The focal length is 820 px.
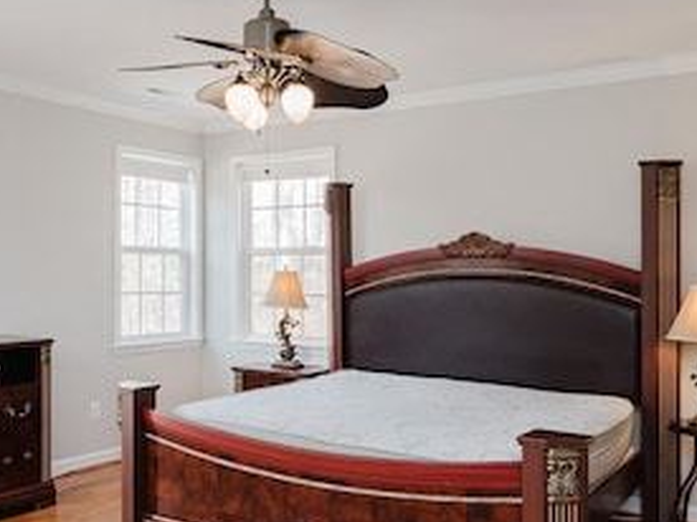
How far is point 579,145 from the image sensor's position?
5064mm

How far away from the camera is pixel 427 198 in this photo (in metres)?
5.52

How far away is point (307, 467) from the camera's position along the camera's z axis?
333cm

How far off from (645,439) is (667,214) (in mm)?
1189

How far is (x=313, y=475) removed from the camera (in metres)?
3.33

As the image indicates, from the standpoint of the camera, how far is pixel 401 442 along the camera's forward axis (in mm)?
3320

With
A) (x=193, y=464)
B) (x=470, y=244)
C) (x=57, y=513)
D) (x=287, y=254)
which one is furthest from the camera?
(x=287, y=254)

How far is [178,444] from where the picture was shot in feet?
12.2

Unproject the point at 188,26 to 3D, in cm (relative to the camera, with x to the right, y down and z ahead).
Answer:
(-79, -114, 393)

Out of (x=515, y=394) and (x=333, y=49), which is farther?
(x=515, y=394)

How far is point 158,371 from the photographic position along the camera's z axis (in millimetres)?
5981

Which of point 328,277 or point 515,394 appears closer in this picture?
point 515,394

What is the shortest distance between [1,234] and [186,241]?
1.74 meters

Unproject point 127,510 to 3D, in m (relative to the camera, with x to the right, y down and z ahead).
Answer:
(-1.05, 1.18, 3.76)

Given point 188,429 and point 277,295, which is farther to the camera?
point 277,295

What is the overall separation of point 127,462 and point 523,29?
2.84 metres

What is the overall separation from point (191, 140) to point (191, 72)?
1604 millimetres

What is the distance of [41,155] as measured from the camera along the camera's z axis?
16.8 ft

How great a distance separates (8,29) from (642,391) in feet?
12.4

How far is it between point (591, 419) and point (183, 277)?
3.42 meters

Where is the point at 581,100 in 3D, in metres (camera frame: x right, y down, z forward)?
(1.32, -0.94, 5.06)

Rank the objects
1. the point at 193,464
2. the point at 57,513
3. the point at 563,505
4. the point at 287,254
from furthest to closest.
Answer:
1. the point at 287,254
2. the point at 57,513
3. the point at 193,464
4. the point at 563,505

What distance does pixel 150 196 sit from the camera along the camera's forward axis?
20.0 ft
